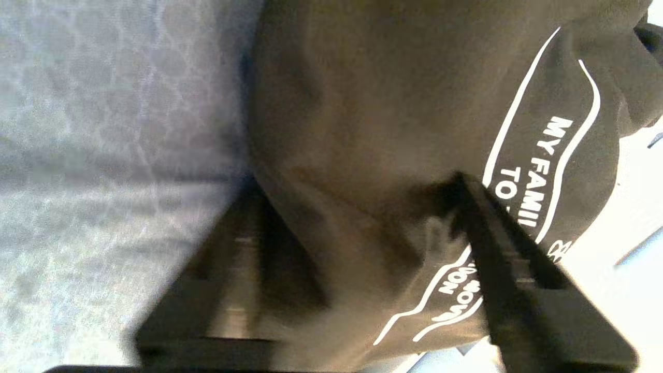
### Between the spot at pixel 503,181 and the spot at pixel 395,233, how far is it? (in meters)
Straight line: 0.049 m.

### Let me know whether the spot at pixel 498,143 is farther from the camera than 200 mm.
no

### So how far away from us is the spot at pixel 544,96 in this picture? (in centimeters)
12.4 cm or so.

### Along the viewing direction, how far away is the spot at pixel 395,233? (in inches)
Its depth is about 4.5 in.

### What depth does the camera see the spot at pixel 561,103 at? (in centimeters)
I'd estimate 12.6 cm.

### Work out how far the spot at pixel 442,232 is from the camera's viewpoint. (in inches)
It's 4.6 in away.

